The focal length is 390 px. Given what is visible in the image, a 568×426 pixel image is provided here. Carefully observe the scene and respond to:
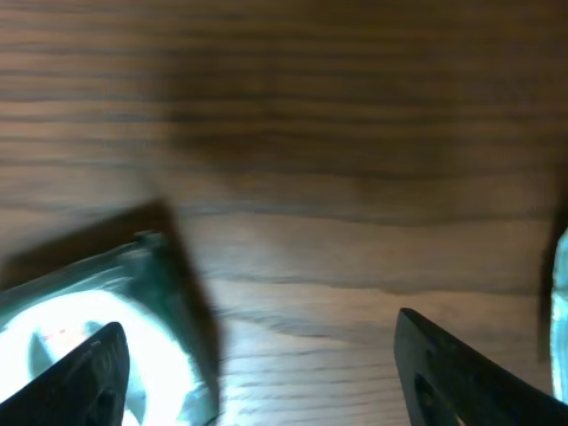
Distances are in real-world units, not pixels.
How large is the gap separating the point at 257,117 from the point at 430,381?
89 mm

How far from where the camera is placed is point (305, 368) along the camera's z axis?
0.481 ft

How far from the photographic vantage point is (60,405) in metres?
0.059

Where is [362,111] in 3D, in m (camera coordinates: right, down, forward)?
(0.026, -0.034, 0.132)

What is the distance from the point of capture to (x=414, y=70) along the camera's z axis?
132 millimetres

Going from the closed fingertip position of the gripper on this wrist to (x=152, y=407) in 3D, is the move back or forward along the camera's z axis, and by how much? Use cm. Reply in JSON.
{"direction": "forward", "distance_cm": 2.1}

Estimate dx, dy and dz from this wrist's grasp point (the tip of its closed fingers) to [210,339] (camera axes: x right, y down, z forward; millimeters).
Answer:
(-19, 12, 44)

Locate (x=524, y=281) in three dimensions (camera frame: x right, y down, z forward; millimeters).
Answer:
(91, 26, 153)

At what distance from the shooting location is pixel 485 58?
0.442 ft

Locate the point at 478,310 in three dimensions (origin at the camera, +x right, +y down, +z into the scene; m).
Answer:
(0.074, 0.037, 0.153)

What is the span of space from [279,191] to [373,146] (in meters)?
0.036

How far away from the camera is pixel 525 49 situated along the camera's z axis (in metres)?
0.136

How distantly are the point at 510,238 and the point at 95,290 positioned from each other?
0.474 feet

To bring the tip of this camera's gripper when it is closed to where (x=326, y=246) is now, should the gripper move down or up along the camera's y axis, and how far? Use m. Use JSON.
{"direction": "up", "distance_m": 0.022}

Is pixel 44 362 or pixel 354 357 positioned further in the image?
pixel 354 357

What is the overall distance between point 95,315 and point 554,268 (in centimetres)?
16.1

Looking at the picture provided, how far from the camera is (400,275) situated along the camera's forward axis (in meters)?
0.145

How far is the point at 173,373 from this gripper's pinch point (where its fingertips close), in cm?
3.5

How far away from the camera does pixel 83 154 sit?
0.393 feet

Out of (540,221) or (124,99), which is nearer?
(124,99)

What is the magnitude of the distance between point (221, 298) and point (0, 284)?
0.076 m

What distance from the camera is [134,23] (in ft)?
0.378

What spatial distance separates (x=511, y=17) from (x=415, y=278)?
94mm

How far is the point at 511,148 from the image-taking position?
0.142m

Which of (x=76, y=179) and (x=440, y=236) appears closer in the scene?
(x=76, y=179)
